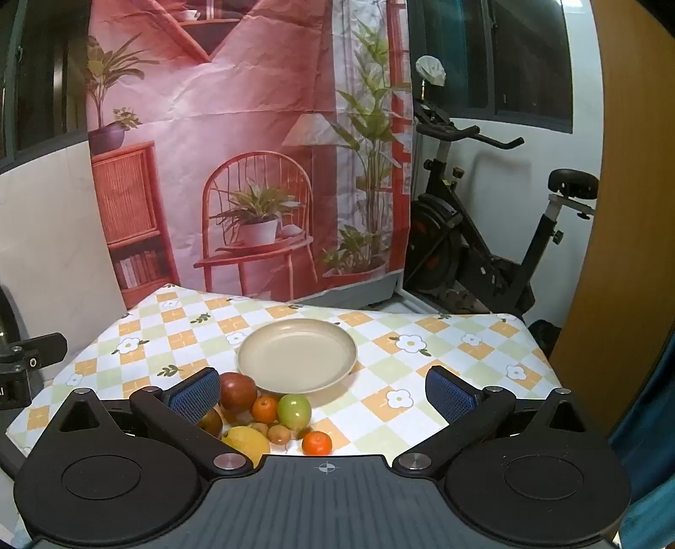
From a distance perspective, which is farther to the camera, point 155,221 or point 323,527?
point 155,221

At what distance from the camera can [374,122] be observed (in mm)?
1128

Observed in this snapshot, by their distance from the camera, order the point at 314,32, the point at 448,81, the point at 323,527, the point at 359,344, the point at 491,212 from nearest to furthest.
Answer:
1. the point at 323,527
2. the point at 359,344
3. the point at 314,32
4. the point at 491,212
5. the point at 448,81

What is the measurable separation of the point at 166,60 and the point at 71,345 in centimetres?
124.7

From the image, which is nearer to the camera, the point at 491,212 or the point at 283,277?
the point at 283,277

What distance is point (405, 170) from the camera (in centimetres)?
129.8

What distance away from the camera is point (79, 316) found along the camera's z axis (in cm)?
108.3

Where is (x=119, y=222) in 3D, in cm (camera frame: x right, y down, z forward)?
(-63.5, -22.8, 81.5)

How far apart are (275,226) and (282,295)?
0.940 feet

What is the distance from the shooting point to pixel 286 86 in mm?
904

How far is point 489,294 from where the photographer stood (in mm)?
1245

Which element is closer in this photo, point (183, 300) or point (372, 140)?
point (183, 300)

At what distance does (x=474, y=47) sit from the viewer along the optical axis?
123.2cm

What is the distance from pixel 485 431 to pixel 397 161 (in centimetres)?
137.3

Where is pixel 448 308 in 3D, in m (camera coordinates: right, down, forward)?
(0.639, 0.064, 1.517)

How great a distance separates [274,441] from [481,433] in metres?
0.354

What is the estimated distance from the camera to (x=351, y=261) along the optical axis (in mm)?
1359

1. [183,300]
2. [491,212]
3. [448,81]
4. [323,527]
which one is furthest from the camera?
[448,81]

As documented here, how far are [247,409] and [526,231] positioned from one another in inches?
55.76

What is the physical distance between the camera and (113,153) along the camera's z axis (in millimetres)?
718

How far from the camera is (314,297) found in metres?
1.341

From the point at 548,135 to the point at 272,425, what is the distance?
1484 millimetres

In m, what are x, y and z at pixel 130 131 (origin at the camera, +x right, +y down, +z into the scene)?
(-0.576, -0.492, 0.719)
